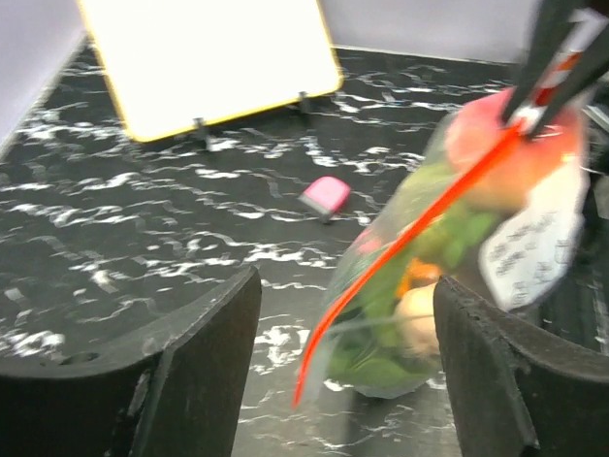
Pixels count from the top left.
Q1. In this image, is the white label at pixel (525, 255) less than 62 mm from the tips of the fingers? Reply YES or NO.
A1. NO

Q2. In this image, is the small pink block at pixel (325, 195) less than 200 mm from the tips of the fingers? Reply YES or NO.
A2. NO

